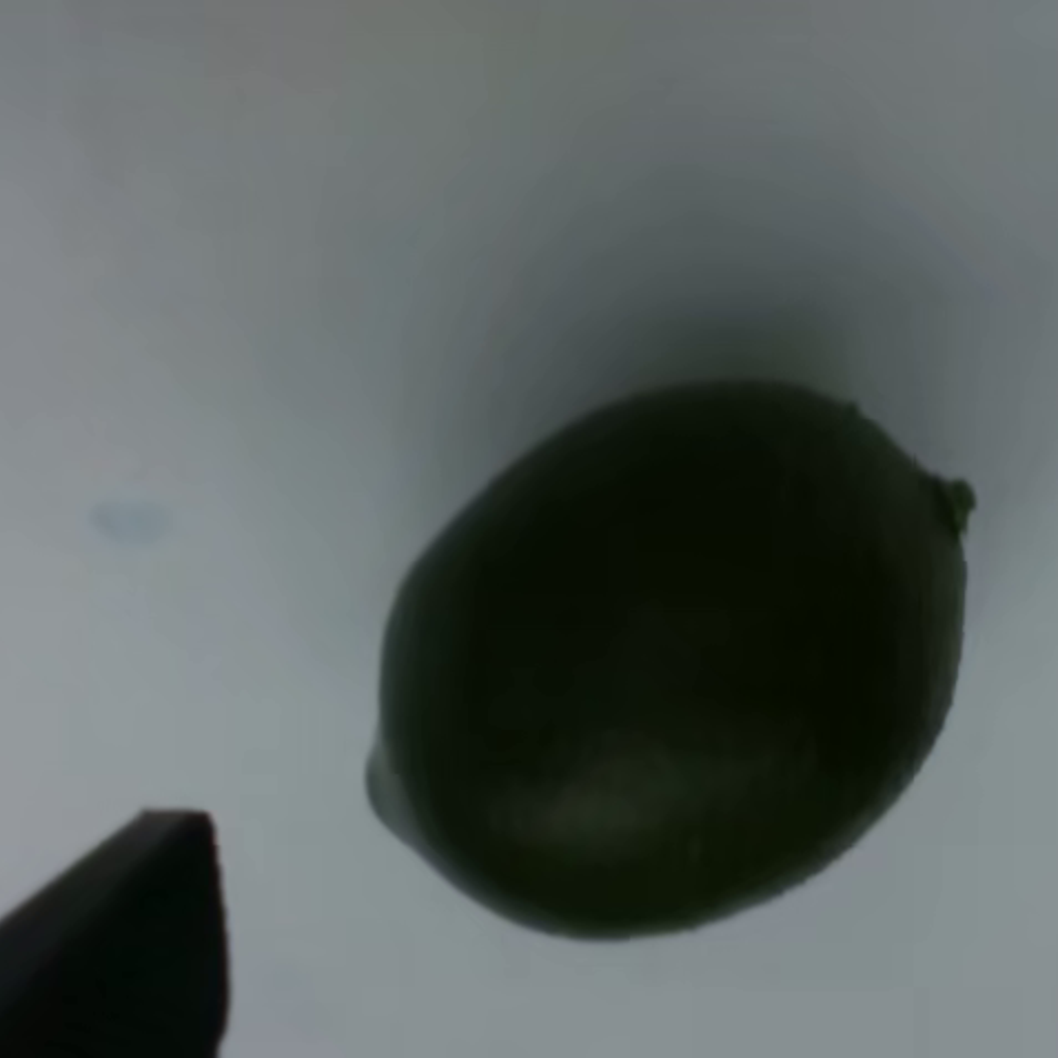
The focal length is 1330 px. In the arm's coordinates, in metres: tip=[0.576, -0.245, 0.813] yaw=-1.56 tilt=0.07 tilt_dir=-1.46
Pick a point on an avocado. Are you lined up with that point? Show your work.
Avocado: pixel (673, 653)
Where the gripper would land: (654, 749)
Error right in the picture ≈ 0.002 m
Error up in the picture ≈ 0.009 m
Picture right, in the arm's axes = (cos(yaw), sin(yaw)) = (cos(-1.56), sin(-1.56)) = (0.011, -1.000)
Picture up, in the arm's axes = (-sin(yaw), cos(yaw)) = (1.000, 0.011)
Move = error right × picture right + error up × picture up = 0.002 × (0.011, -1.000) + 0.009 × (1.000, 0.011) = (0.009, -0.002) m
New position = tip + move = (0.576, -0.245) + (0.009, -0.002) = (0.585, -0.247) m
Length of the move = √(0.009² + (-0.002)²) = 0.009 m
Lined up (within 0.02 m)? 0.009 < 0.02, so yes
